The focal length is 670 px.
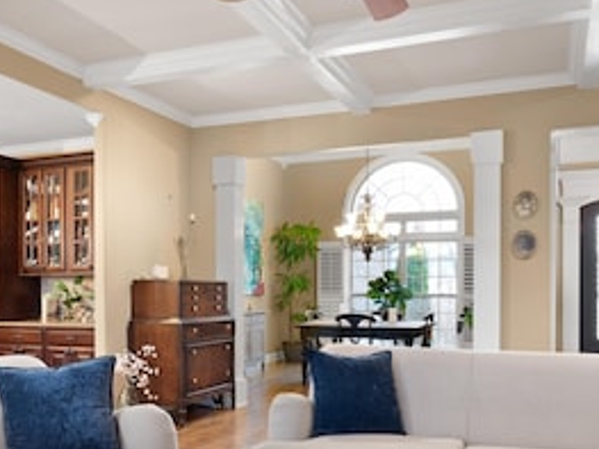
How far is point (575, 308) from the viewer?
27.3 feet

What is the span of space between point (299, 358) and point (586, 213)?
165 inches

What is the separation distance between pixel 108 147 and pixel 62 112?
493mm

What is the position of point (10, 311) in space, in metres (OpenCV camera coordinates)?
(-2.73, 0.82, 6.08)

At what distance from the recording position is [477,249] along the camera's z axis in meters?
5.67

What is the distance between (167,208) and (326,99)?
1706 millimetres

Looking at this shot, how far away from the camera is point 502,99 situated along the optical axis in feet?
18.9

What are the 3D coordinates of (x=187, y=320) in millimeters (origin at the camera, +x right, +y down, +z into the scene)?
(-942, 811, 5515)

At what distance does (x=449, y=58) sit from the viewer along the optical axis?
17.0 feet

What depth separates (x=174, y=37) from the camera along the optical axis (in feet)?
15.3

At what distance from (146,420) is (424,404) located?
1.26 meters

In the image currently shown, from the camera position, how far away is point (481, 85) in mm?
5790

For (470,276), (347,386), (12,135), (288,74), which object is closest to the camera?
(347,386)

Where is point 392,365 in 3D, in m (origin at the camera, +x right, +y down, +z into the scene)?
(0.43, 0.66, 3.11)

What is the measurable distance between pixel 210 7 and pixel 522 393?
280cm

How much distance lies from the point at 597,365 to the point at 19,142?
226 inches

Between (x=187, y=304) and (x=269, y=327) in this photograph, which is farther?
(x=269, y=327)

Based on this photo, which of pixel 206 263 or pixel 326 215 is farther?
pixel 326 215

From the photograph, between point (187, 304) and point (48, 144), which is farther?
point (48, 144)

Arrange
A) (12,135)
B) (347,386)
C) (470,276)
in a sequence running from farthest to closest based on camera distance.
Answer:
(470,276) > (12,135) > (347,386)

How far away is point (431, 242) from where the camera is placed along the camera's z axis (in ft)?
31.8

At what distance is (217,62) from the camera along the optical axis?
481 cm

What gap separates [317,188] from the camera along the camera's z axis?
1026 cm
